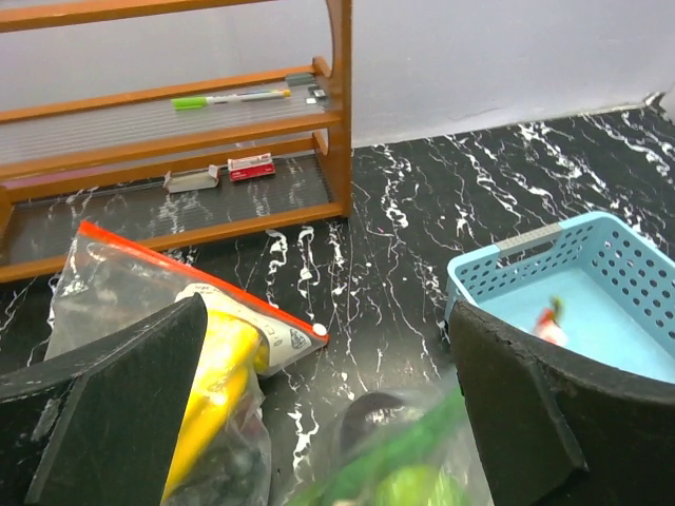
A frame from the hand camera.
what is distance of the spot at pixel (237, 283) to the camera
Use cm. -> 50.8 centimeters
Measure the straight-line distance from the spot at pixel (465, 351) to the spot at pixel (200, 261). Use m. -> 0.456 meters
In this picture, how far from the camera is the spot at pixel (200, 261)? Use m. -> 0.534 meters
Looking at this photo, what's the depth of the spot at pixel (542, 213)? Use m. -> 0.572 meters
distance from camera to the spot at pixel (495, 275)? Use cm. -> 44.1 centimeters
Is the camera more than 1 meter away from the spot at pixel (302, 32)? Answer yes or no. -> no
